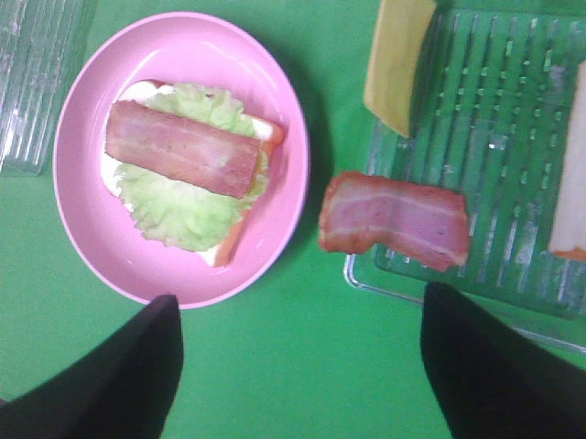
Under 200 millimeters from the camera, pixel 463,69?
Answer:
No.
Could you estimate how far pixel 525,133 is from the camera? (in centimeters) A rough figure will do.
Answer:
Roughly 27 centimeters.
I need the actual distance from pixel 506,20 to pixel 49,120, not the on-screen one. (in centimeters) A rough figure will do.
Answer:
Roughly 36 centimeters.
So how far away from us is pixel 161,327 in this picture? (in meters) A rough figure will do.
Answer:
Roughly 0.10 meters.
